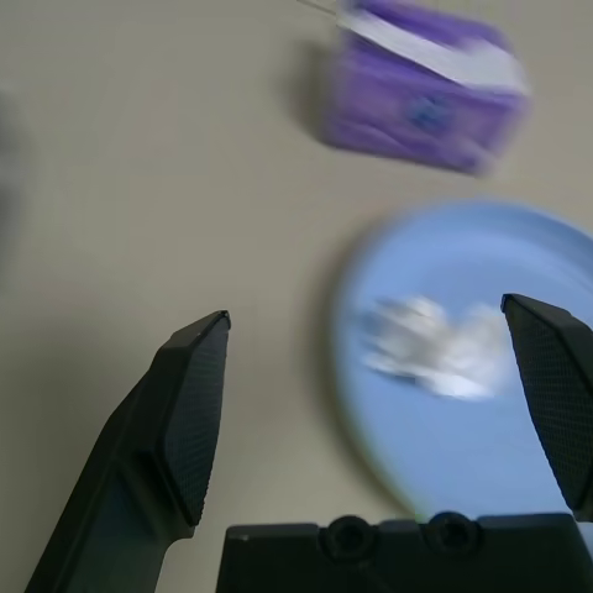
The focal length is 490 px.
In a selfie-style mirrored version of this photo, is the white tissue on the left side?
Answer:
yes
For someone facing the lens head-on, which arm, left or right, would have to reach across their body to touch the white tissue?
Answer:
right
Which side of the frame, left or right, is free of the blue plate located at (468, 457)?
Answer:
left
